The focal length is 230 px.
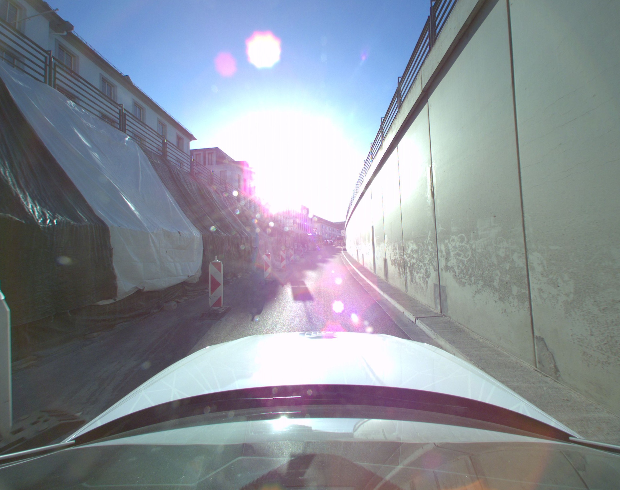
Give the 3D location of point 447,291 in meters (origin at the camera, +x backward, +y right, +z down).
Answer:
(-4.30, 2.47, 0.88)

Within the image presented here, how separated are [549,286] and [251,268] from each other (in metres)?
11.4

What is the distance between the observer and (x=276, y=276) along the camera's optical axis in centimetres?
1098

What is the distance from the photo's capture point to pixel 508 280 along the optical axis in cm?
289

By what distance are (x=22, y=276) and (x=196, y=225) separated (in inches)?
207

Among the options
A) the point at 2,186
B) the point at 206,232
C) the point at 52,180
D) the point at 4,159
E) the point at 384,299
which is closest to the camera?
the point at 2,186

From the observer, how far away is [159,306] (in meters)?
5.58

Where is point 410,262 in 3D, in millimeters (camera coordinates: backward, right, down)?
(-6078, 2519, 493)

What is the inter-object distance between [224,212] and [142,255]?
7.66 meters

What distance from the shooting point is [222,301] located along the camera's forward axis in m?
5.24

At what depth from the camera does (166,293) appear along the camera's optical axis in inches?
236

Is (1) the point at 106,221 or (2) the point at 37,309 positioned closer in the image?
(2) the point at 37,309

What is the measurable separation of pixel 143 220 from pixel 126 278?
1.45 meters

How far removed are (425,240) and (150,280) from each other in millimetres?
6180

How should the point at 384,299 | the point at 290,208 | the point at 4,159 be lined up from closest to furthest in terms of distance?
the point at 4,159 < the point at 384,299 < the point at 290,208

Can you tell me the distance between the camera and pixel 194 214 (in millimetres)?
8521

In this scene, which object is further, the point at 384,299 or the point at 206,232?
the point at 206,232

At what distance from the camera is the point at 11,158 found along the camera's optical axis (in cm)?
357

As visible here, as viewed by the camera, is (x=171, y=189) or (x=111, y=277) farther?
(x=171, y=189)

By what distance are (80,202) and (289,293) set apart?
5.09 m

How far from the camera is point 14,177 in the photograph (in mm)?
3420

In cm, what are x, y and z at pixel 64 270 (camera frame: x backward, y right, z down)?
(-351, -379, 39)

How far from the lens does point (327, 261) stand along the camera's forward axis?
18490mm
